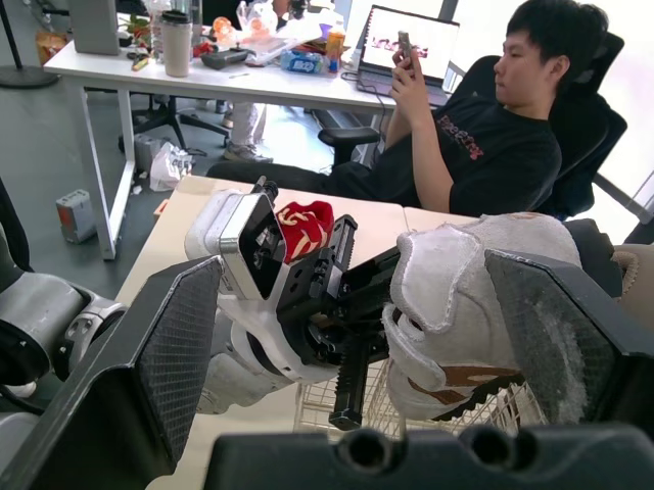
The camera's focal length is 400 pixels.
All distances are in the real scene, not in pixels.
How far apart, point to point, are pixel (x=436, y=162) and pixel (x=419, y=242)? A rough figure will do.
About 0.84 m.
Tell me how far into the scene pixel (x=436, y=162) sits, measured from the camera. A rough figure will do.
About 0.91 m.
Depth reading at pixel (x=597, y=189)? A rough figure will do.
About 1.02 m.
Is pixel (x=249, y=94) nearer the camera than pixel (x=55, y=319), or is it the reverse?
Pixel (x=55, y=319).
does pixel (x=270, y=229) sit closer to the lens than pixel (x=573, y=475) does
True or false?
False.
